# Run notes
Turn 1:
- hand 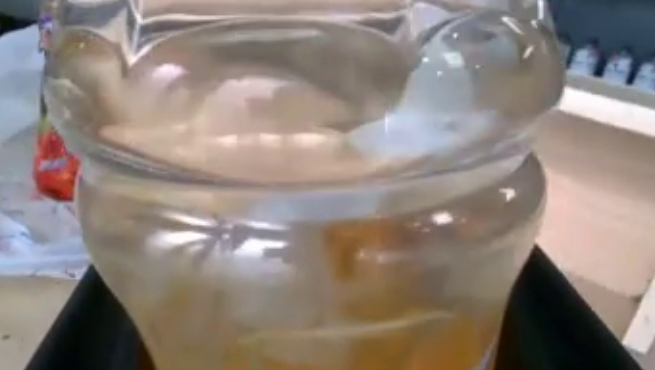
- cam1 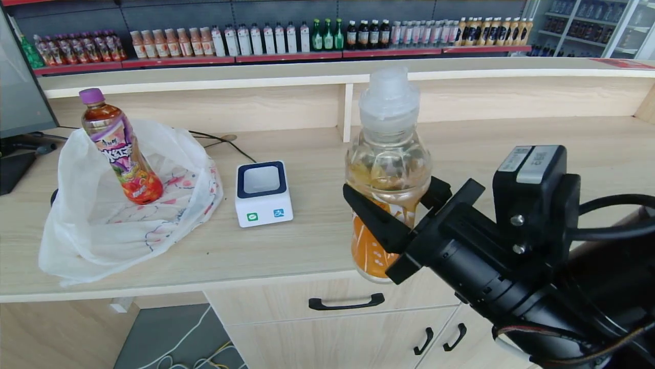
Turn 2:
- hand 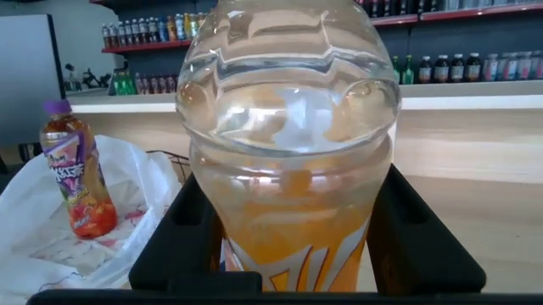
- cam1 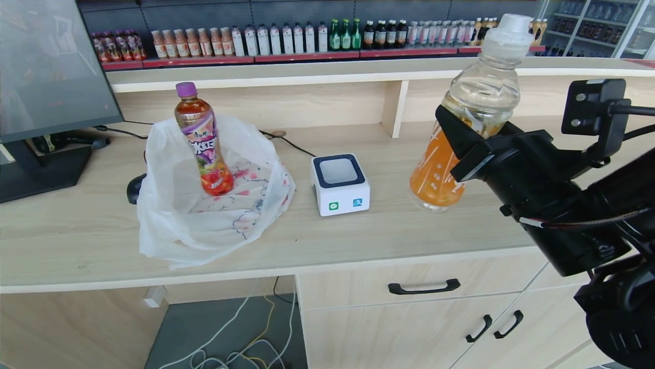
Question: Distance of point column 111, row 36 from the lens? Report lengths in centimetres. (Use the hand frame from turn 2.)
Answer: 191.9 centimeters

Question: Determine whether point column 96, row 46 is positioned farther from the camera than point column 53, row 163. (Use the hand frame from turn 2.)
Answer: yes

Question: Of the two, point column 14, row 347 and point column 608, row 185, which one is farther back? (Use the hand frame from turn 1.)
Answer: point column 608, row 185

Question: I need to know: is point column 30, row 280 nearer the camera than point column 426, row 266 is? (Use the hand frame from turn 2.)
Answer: no

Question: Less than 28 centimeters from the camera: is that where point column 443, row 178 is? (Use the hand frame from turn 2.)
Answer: no

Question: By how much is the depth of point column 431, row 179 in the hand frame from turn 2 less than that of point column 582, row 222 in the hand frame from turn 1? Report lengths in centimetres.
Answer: 8.7 centimeters

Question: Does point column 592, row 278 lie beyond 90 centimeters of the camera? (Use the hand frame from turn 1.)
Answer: no

